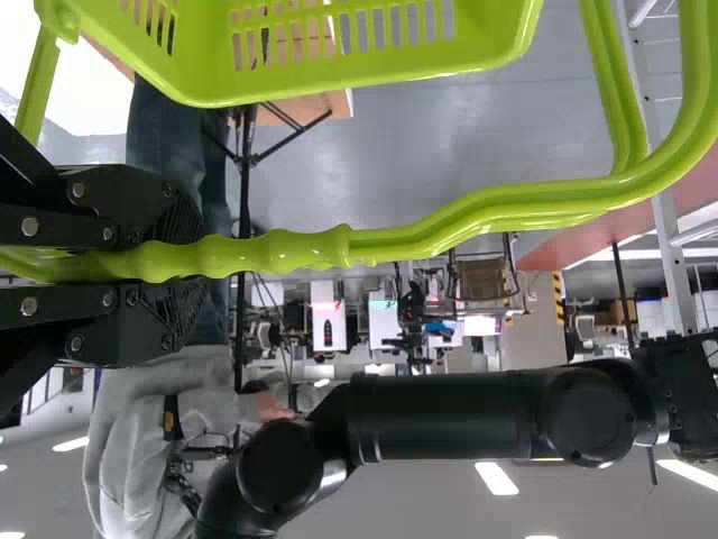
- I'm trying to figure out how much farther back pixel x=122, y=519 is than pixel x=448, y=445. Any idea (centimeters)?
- 76.2 centimeters
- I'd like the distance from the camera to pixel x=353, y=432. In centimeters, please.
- 40.4 centimeters
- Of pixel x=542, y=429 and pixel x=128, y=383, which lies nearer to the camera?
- pixel x=542, y=429
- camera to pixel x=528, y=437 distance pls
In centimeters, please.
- 37.5 centimeters
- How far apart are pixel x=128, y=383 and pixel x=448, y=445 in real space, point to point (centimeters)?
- 108.7 centimeters
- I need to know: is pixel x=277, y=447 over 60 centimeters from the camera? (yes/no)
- no
